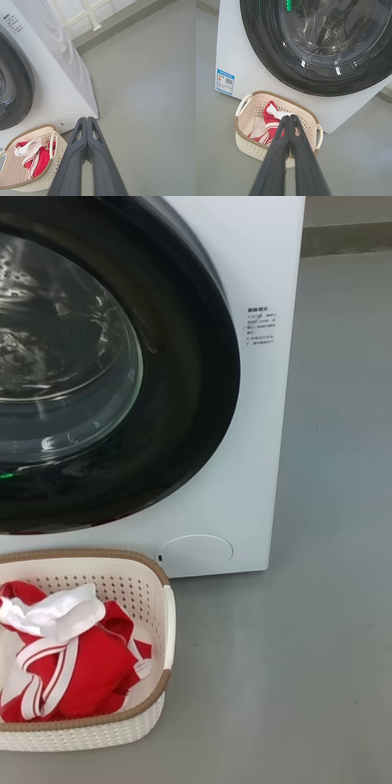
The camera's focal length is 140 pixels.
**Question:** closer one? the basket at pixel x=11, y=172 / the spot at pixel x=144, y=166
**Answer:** spot at pixel x=144, y=166

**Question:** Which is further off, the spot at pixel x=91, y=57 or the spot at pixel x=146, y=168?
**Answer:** spot at pixel x=91, y=57

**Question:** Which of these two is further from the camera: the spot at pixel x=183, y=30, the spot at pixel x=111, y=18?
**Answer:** spot at pixel x=111, y=18

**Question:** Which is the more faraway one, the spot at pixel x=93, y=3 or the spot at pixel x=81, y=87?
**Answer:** spot at pixel x=93, y=3

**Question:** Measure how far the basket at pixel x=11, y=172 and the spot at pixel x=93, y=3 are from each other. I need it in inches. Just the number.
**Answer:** 46.1

